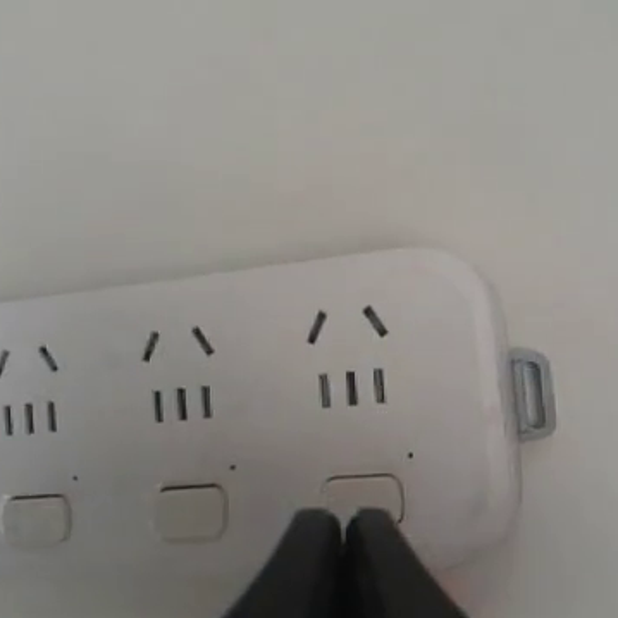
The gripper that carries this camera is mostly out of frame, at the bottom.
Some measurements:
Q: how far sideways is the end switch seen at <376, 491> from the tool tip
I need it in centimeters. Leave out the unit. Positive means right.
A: 0.9
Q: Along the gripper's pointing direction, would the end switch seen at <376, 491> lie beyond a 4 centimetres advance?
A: yep
